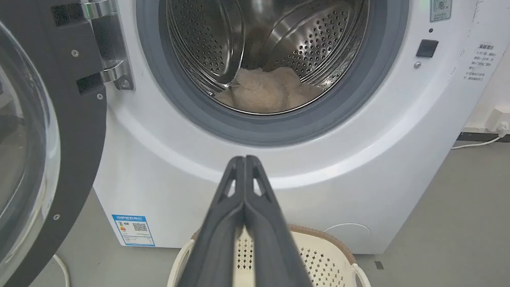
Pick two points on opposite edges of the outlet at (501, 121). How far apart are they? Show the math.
Actual size ~ 10.0 cm
Opposite edges: (496, 131), (509, 108)
Apparent size = sqrt((509 - 496)**2 + (131 - 108)**2) = 26 px
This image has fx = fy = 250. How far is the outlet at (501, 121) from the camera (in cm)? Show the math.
Depth = focal length * actual size / apparent size = 250 * 10.0 / 26 = 96.2 cm
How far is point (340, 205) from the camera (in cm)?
46.9
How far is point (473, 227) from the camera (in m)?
0.67
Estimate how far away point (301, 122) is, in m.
0.41
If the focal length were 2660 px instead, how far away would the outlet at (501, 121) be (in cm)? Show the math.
Depth = focal length * actual size / apparent size = 2660 * 10.0 / 26 = 1023.1 cm
